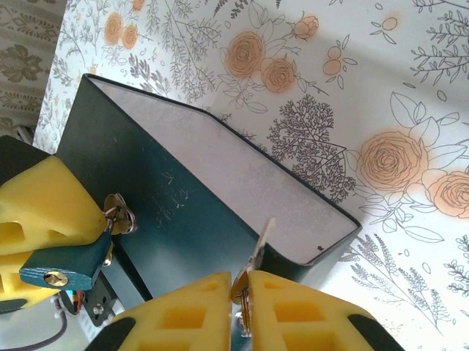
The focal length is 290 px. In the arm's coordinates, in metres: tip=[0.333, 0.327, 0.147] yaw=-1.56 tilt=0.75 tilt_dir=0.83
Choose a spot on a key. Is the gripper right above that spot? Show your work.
Key: at (259, 245)
Where the gripper would land: (263, 271)
Error right in the image ≈ 0.001 m
Error up in the image ≈ 0.010 m
Image right, in the arm's axes = (cos(yaw), sin(yaw)) = (cos(-1.56), sin(-1.56)) = (0.011, -1.000)
Image up, in the arm's axes = (-sin(yaw), cos(yaw)) = (1.000, 0.011)
Move = error right × image right + error up × image up = 0.001 × (0.011, -1.000) + 0.010 × (1.000, 0.011) = (0.010, -0.001) m
New position = tip + move = (0.333, 0.327) + (0.010, -0.001) = (0.343, 0.326) m
Distance to move = √(0.010² + (-0.001)²) = 0.010 m
Lined up (within 0.02 m)? 0.010 < 0.02, so yes
